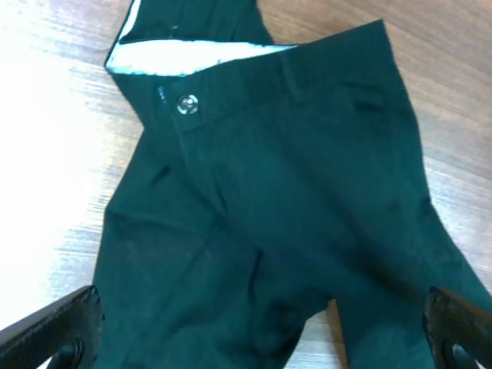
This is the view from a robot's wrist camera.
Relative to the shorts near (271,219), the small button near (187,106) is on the left in the image.
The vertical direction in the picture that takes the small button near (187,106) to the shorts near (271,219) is down.
